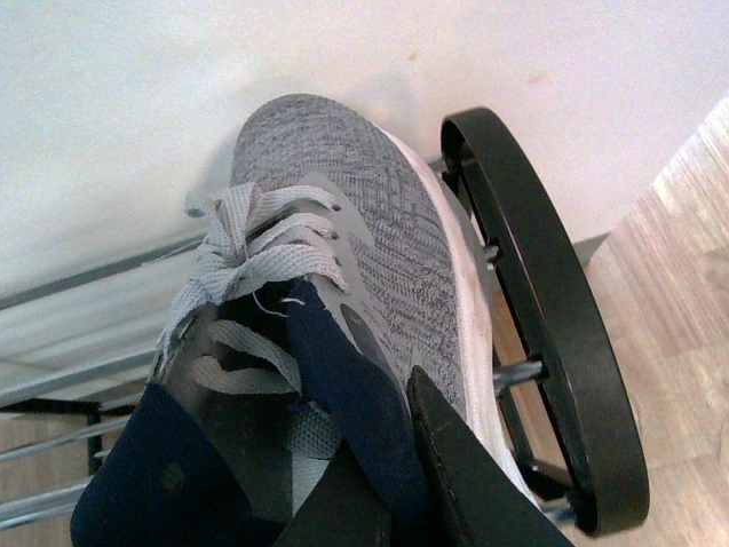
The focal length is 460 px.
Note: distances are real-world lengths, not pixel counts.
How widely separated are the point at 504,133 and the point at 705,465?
68.6 cm

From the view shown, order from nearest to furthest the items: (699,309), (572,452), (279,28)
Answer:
(572,452), (279,28), (699,309)

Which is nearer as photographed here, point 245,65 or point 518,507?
point 518,507

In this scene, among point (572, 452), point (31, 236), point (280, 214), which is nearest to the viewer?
point (280, 214)

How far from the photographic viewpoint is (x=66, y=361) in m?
0.51

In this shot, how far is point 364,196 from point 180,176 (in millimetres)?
155

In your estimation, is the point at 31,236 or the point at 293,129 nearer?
the point at 293,129

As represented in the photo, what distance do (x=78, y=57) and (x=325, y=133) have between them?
0.10 meters

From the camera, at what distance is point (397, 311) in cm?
12.7

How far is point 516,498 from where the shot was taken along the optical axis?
63mm

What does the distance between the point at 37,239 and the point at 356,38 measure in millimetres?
222

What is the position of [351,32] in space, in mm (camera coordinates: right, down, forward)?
(-6, -111, 210)

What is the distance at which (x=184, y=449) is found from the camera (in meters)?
0.08

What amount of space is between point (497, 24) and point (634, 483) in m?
0.21

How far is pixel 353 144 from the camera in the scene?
0.569 feet

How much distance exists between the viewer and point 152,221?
291 millimetres

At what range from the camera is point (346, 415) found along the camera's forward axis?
0.07m

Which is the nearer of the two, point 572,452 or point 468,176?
point 572,452

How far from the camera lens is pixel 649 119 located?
36.3cm

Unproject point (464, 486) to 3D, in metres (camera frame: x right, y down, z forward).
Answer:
(0.014, 0.030, 0.064)

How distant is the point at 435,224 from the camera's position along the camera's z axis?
16.2 cm

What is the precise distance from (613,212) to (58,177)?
54.4 cm

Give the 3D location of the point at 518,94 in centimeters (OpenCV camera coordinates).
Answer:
(9.7, -11.3, 28.7)
